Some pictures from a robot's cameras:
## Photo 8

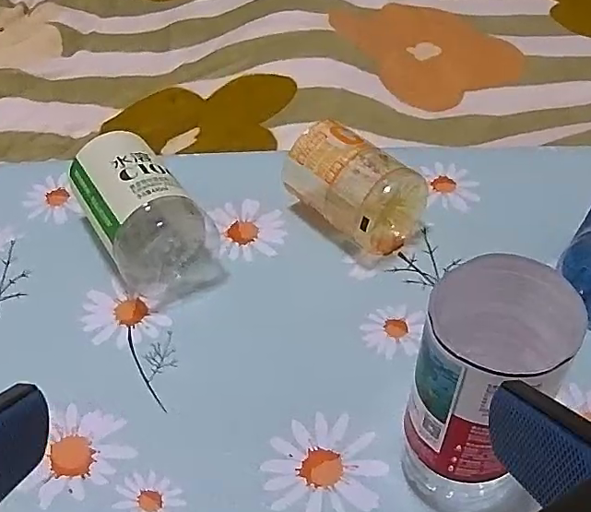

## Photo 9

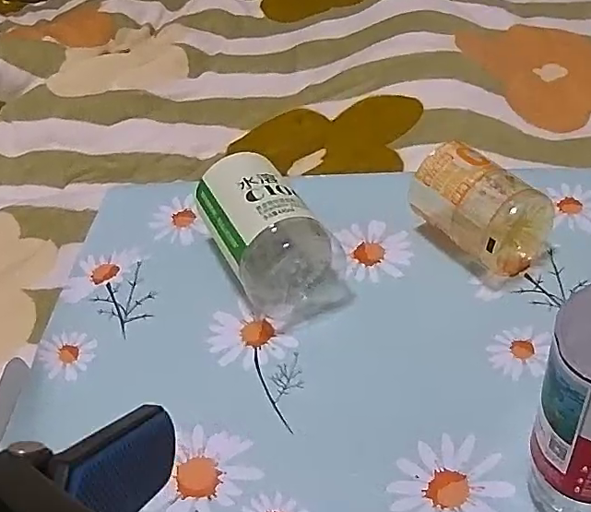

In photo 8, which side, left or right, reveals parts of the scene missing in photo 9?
right
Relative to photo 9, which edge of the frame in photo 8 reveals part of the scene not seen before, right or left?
right
